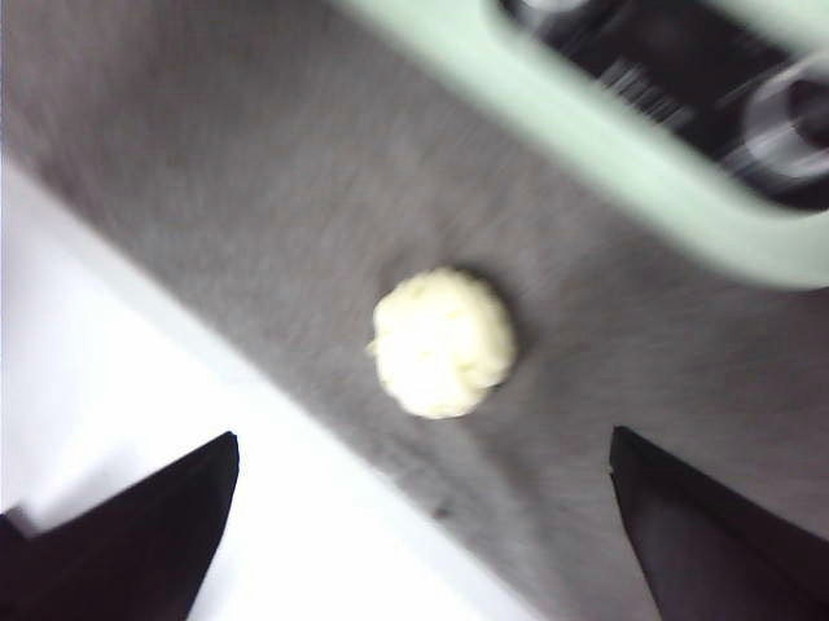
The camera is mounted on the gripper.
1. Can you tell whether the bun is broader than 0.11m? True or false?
false
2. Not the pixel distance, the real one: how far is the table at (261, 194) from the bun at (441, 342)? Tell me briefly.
About 0.110m apart.
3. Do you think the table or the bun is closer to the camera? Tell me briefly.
The bun is in front.
